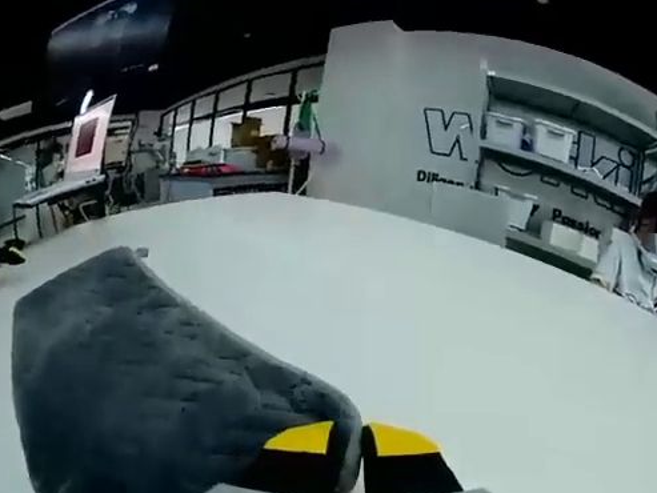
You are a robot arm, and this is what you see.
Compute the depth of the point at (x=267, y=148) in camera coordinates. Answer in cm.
285.9cm

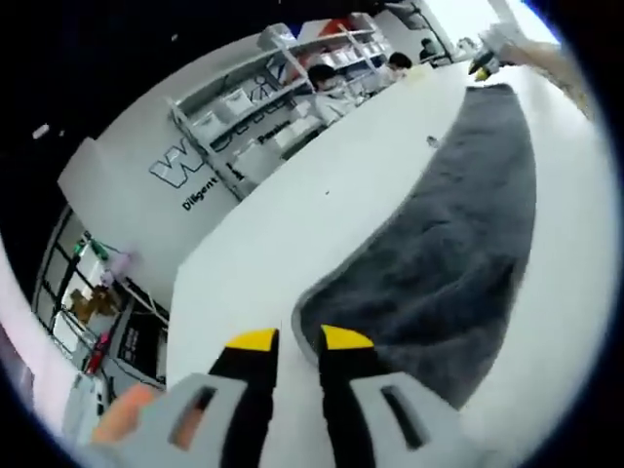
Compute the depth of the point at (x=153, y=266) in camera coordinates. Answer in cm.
196.7cm

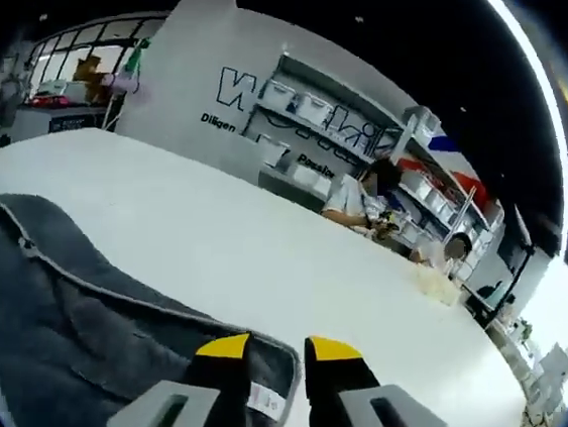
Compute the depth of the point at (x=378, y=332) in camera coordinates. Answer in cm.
34.7cm

